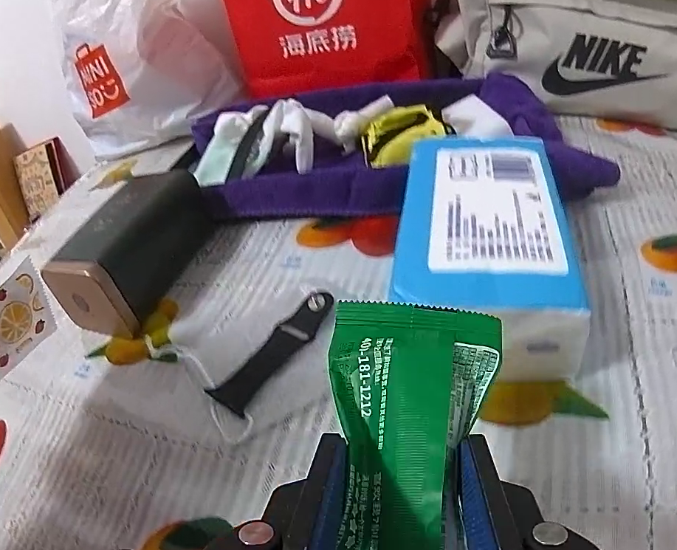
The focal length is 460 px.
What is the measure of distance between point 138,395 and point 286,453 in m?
0.11

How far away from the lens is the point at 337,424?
0.21 metres

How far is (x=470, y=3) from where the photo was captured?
1.396 feet

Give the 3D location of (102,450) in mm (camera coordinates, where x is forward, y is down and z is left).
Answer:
(230, 97, 144)

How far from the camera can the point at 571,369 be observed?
0.20 m

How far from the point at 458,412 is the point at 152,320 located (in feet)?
0.83

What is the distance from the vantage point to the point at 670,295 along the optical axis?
0.22 meters

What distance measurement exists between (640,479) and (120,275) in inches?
12.49

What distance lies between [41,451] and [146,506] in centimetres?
10.7

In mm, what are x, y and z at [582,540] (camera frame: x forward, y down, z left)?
(63, 48, -43)

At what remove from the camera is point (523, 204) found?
0.22 metres

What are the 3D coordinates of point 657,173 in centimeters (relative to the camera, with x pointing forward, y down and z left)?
(33.1, -10.3, -28.2)

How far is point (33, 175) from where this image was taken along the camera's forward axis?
84.8cm

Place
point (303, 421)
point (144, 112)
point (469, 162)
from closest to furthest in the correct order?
point (303, 421), point (469, 162), point (144, 112)

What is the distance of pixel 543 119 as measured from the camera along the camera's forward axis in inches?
14.30

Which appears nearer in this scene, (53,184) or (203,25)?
(203,25)

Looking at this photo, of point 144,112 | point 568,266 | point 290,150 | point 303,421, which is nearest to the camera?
point 568,266

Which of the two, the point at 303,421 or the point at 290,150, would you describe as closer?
the point at 303,421

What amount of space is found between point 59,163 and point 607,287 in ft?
3.36

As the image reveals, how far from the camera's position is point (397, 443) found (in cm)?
11.3

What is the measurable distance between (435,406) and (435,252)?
4.00 inches

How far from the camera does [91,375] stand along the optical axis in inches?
10.94
